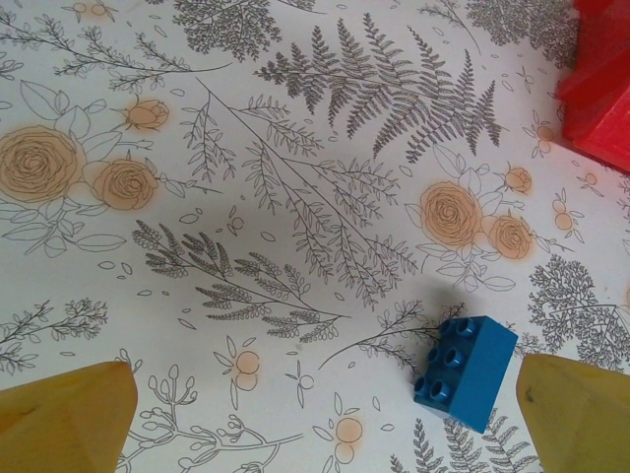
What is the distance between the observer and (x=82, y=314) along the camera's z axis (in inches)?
6.63

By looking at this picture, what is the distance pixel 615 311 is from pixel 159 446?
0.867 ft

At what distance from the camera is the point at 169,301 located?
7.02 inches

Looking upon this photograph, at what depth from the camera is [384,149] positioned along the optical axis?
225mm

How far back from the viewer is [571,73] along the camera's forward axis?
27.7 cm

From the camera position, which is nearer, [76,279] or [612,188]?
[76,279]

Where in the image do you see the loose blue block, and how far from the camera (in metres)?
(466,373), 0.168 metres

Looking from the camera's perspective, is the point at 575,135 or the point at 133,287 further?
the point at 575,135

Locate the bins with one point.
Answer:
(600, 89)

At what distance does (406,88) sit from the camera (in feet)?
0.786

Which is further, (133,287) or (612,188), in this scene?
(612,188)

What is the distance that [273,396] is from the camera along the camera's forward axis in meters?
0.178

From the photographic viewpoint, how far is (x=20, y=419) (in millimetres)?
69

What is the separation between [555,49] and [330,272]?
244mm

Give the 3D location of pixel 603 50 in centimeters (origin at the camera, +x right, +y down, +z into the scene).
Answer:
(18.3, -11.9, 24.4)

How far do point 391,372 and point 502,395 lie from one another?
65 mm

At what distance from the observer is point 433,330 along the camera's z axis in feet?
0.668

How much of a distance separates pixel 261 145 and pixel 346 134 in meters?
0.050

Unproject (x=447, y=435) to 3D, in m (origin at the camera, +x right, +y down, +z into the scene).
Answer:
(0.065, 0.100, 0.191)
